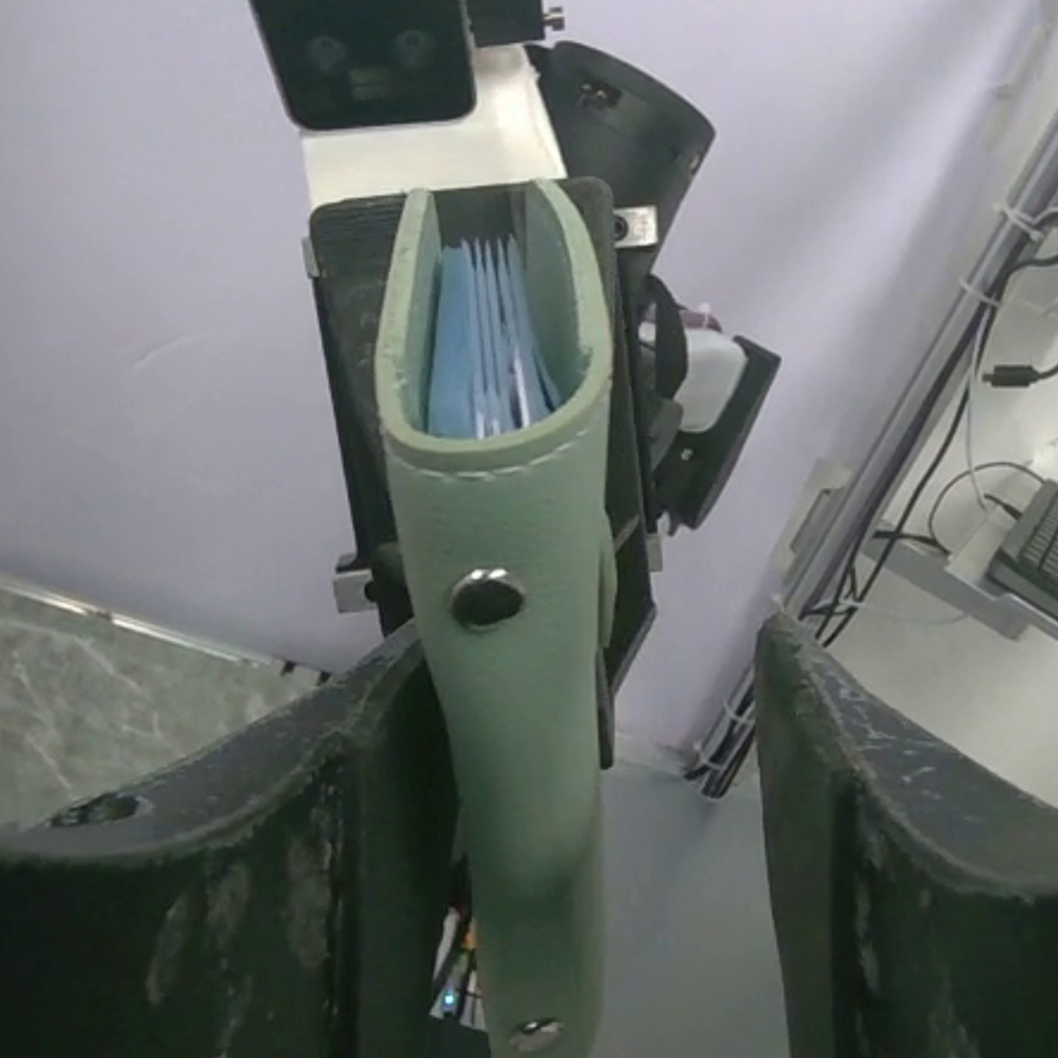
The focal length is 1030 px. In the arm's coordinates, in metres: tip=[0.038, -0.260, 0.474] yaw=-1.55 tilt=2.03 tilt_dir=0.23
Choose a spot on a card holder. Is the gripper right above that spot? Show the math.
Card holder: pixel (496, 487)
Spot straight below the gripper: below the image
Gap right in the image ≈ -0.023 m
Gap up in the image ≈ -0.039 m (measured parallel to the ground, though from here the point appears above the landing spot)
Image right, in the arm's axes = (cos(yaw), sin(yaw)) = (cos(-1.55), sin(-1.55)) = (0.021, -1.000)
Image up, in the arm's axes = (-sin(yaw), cos(yaw)) = (1.000, 0.021)
Move = gap right × image right + gap up × image up = -0.023 × (0.021, -1.000) + (-0.039) × (1.000, 0.021) = (-0.039, 0.022) m
New position = tip + move = (0.038, -0.260) + (-0.039, 0.022) = (-0.001, -0.238) m
Distance to move = √((-0.039)² + 0.022²) = 0.045 m
Lined up (within 0.02 m)? 0.045 ≥ 0.02, so no
